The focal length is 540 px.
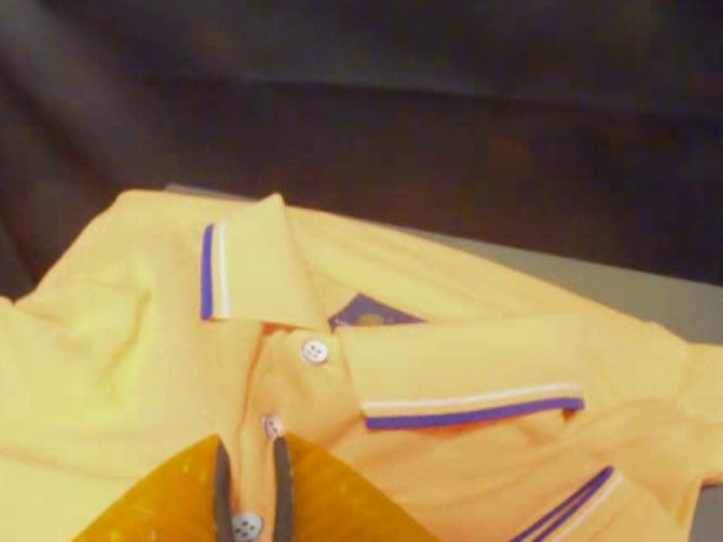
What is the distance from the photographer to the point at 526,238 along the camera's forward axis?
2.259ft

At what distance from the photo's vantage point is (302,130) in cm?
66.3

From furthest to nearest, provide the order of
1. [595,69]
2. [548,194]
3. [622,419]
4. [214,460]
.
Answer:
1. [548,194]
2. [595,69]
3. [622,419]
4. [214,460]

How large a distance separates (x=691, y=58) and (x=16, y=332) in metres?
0.646

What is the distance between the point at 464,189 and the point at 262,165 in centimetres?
27.3

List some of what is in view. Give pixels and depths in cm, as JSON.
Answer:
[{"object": "orange polo shirt", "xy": [112, 406], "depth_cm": 18.2}]

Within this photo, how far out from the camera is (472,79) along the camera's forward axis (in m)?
0.561

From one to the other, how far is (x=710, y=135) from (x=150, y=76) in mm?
725

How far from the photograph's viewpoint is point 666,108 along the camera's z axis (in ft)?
1.681

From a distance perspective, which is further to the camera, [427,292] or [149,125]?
[149,125]

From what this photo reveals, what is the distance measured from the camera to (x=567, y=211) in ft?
2.116

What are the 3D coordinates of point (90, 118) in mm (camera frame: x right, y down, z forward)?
(-403, -262, 714)

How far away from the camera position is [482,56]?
1.761 feet

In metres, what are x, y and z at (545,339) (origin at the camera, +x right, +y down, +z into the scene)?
(0.070, 0.030, 0.197)

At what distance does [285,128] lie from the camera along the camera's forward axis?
0.667 metres

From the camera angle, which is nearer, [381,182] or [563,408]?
[563,408]

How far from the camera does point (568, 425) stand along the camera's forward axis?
17.3 cm

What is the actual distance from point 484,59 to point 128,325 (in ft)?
1.621
